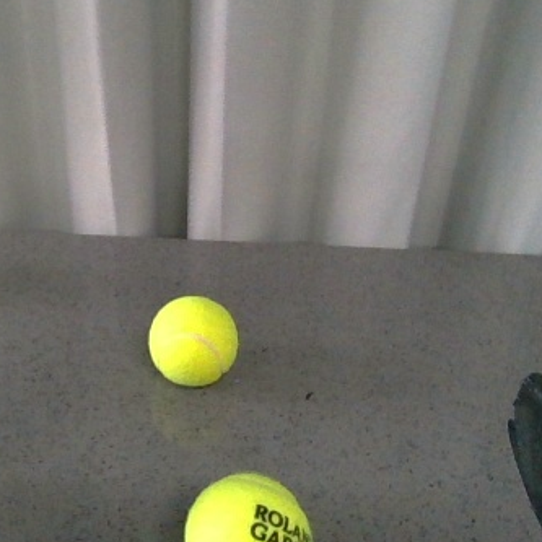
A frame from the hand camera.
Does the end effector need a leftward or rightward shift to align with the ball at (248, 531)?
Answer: right
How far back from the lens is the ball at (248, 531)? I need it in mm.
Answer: 314 millimeters
